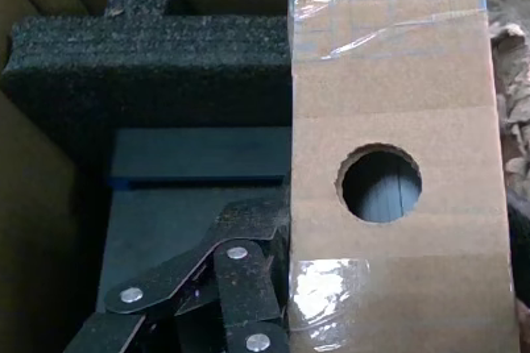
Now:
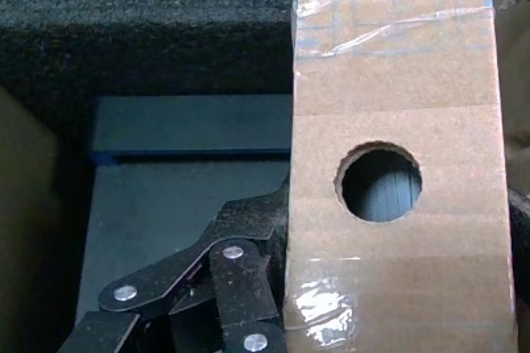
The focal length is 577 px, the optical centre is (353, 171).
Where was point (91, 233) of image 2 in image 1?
[107, 253]
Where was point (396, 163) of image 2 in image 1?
moved
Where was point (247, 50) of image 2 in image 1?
[251, 89]
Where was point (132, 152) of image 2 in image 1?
[146, 178]
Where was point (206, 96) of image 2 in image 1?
[213, 129]
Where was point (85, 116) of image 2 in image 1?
[102, 146]
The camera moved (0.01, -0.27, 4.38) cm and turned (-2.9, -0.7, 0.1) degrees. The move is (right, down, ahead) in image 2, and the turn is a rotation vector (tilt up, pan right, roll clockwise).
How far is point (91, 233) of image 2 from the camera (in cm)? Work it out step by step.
Same point in image 1: (107, 253)
Lens distortion: small
Corrected for the turn = (107, 253) rotated by (2.9, 0.7, -0.1) degrees = (117, 223)
Shift in x = 117 − 91 = 26 px
Pixels from centre = 117 − 353 = -236 px
Depth = (focal length × move right − pixels from centre × move ahead) ÷ shift = (577 × 0.01 − (-236) × 4.38) ÷ 26 = (5.77 − (-1033.68)) ÷ 26 = 1039.45 ÷ 26 = 40.0 cm
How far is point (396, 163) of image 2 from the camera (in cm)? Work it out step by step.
Same point in image 1: it moved, so can't triangulate
Depth ≈ 13.5 cm
